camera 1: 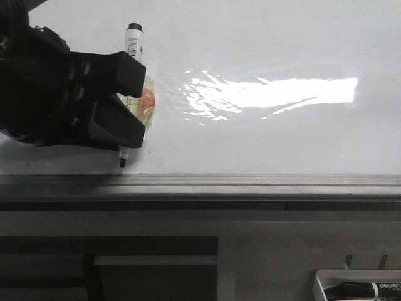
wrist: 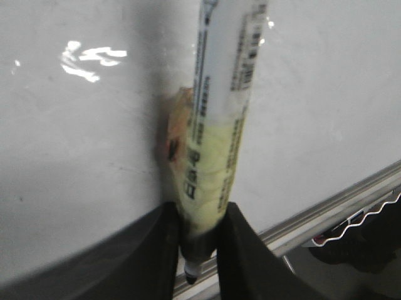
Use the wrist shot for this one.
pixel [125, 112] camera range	3.6 in
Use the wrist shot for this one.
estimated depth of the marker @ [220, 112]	2.9 in
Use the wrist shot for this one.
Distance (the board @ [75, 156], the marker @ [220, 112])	1.8 in
